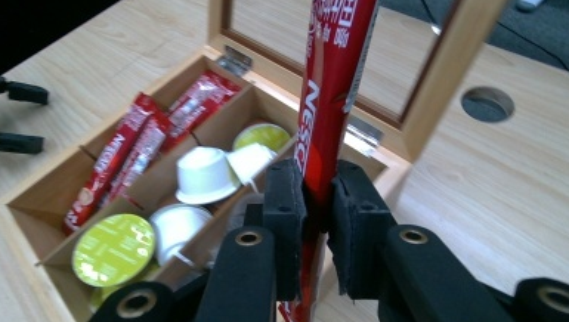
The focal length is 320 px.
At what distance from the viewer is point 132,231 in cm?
22.7

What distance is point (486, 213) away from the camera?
0.268 meters

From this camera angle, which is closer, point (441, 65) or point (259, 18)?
point (441, 65)

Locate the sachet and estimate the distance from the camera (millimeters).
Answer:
[330, 96], 76 millimeters

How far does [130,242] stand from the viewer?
222 mm

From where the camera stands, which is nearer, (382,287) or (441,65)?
(382,287)

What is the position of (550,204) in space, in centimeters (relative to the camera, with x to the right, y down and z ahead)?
(22.1, 3.6, 26.5)

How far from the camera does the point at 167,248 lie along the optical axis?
0.225 meters

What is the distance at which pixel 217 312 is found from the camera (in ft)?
0.164

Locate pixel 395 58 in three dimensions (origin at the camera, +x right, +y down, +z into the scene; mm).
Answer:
(130, -120, 376)

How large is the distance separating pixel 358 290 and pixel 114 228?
207 mm

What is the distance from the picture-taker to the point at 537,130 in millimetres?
302

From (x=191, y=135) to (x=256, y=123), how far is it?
6.5cm

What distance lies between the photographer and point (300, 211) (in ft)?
0.255

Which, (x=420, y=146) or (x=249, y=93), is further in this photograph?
(x=249, y=93)

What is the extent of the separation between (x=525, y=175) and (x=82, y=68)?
54.2cm

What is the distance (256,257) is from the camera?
0.208ft

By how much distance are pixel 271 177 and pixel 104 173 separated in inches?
9.28
